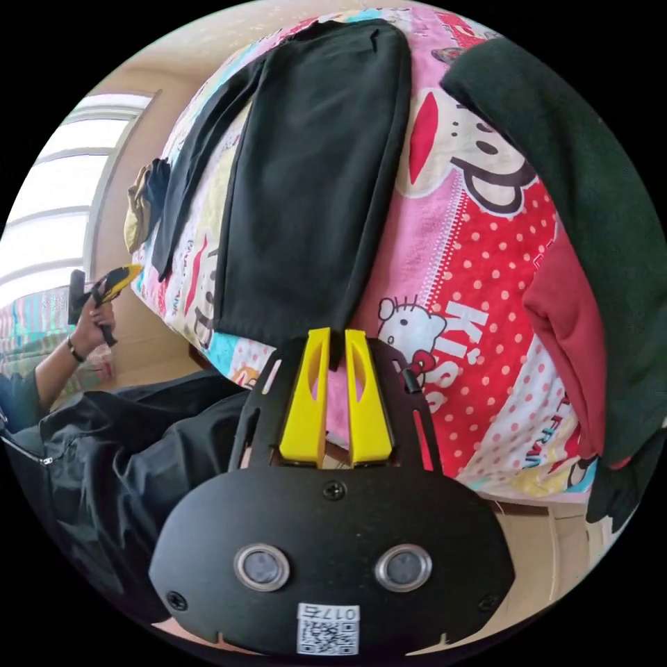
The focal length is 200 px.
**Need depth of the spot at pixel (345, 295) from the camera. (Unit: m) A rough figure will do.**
0.16

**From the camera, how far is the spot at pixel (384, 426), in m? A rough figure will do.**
0.07

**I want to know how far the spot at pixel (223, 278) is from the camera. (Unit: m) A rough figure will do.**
0.22

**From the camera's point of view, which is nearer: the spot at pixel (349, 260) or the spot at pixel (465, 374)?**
spot at pixel (465, 374)

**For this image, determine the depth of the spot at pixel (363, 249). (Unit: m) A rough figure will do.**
0.15

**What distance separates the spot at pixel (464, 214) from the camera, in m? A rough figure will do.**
0.11

